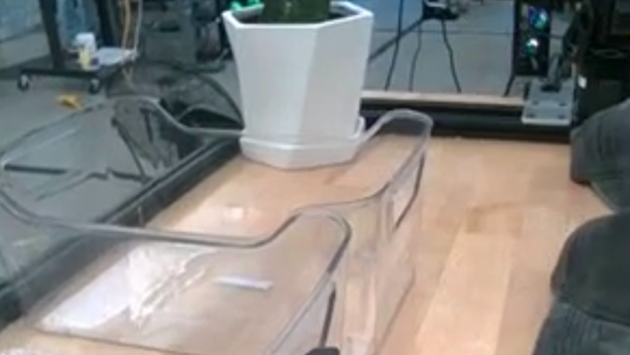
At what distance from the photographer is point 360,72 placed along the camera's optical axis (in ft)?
2.278

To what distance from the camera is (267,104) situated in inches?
27.07

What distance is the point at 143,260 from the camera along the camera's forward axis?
499mm

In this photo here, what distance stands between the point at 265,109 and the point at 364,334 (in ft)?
1.093

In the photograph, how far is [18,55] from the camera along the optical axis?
4.944 meters

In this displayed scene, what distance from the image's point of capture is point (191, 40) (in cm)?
469.6

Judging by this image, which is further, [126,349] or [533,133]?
[533,133]

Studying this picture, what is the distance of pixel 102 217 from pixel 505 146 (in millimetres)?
407

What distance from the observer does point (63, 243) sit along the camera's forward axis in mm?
501

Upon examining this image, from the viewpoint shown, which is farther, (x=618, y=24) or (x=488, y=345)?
(x=618, y=24)

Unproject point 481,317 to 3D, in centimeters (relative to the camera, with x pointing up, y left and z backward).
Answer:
(-8.8, -10.6, -43.1)

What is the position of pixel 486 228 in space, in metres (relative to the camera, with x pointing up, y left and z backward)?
(-0.041, -0.137, -0.548)

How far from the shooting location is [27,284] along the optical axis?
48.1 cm

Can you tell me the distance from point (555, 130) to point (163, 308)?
1.514 ft

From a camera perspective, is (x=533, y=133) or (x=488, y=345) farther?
(x=533, y=133)

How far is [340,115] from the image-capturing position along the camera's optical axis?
27.54 inches

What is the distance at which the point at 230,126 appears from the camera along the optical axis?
758mm

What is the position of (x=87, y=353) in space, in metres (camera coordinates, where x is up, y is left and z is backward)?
(-0.106, 0.135, -0.425)

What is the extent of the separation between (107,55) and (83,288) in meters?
4.108

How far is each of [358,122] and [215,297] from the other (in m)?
0.319

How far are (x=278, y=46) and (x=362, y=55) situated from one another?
0.086 metres
